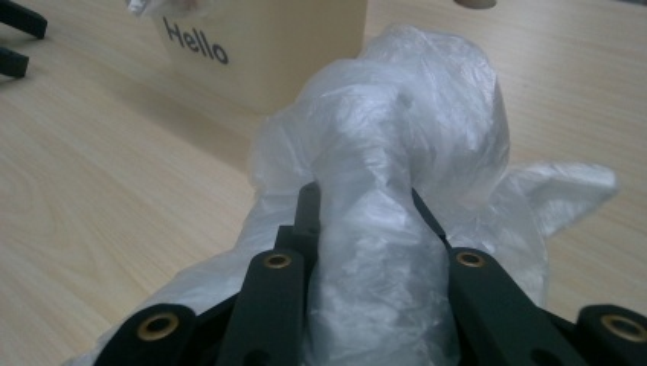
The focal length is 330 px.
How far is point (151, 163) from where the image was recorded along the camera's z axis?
0.23 meters

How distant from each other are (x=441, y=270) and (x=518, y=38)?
35.1 cm

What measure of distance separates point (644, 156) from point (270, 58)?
0.27 metres

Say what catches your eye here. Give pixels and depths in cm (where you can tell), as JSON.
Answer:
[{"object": "plastic bag", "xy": [397, 176]}, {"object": "bin", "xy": [267, 46], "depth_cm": 21.8}]

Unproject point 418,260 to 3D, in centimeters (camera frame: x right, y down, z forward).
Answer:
(2.1, 1.7, 7.2)

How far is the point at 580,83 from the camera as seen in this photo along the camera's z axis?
282mm

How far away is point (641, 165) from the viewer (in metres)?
0.22

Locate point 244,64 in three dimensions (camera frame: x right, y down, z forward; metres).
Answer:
(-0.054, -0.082, 0.230)

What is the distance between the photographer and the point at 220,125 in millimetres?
256

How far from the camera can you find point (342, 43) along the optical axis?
27.6 cm

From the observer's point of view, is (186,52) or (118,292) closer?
(118,292)

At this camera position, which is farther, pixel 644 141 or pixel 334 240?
pixel 644 141

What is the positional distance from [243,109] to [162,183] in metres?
0.09

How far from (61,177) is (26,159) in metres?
0.04

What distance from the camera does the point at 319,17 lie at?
234mm

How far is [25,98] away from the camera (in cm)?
28.5

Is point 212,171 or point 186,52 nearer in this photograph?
point 212,171

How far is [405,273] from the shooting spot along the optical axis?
0.229ft
